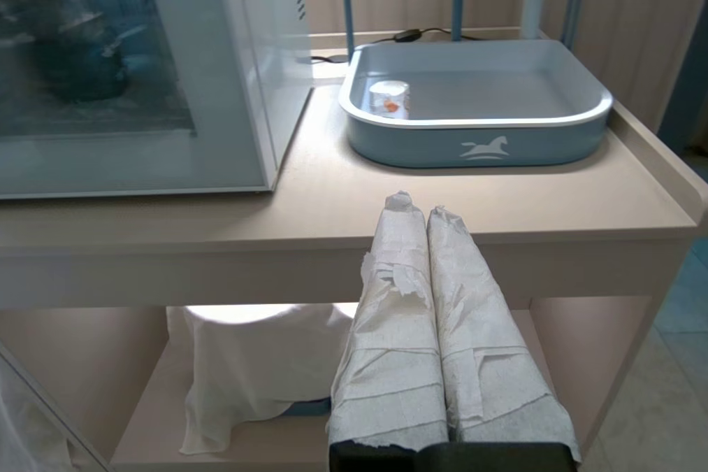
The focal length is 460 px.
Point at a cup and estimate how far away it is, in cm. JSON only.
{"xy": [390, 98], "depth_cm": 57.5}
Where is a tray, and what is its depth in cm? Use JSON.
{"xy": [481, 144], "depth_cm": 53.4}
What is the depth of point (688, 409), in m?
1.238
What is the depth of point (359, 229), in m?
0.468
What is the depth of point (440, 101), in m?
0.715
